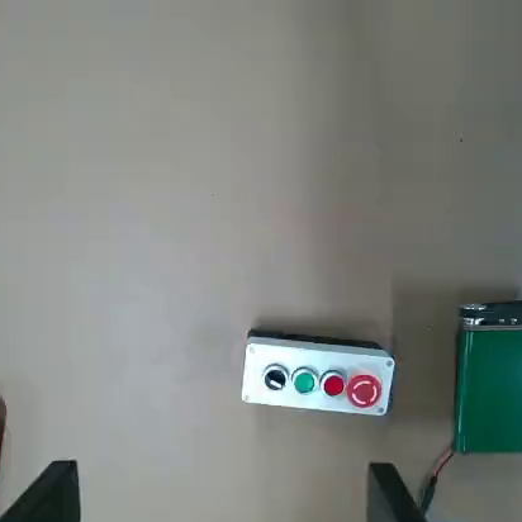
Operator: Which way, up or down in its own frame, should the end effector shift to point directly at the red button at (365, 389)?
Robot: down
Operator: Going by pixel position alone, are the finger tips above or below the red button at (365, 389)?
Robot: below
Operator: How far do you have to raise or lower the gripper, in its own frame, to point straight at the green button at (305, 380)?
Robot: down by 0.078 meters
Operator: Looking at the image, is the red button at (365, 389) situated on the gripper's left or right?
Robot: right
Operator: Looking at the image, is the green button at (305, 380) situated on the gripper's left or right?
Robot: right
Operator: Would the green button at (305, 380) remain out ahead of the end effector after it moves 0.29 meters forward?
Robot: yep
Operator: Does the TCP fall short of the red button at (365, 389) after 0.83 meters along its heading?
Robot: nope
